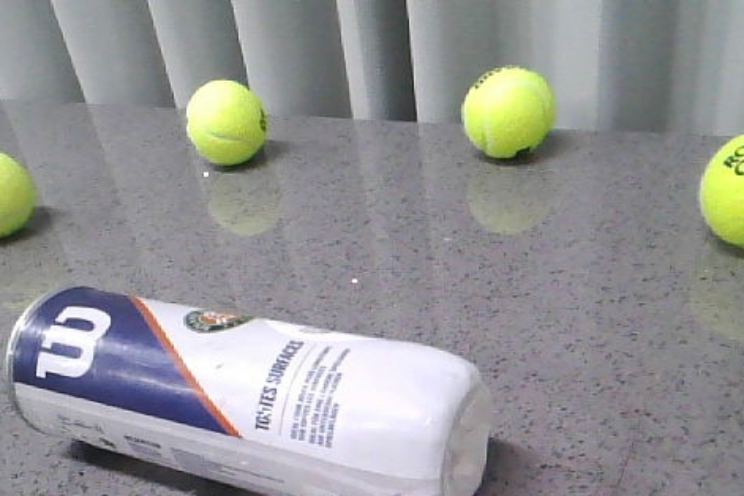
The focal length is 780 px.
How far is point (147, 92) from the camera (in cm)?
85.9
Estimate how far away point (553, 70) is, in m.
0.633
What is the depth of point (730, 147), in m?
0.438
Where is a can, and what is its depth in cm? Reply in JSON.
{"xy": [332, 422], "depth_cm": 28.7}
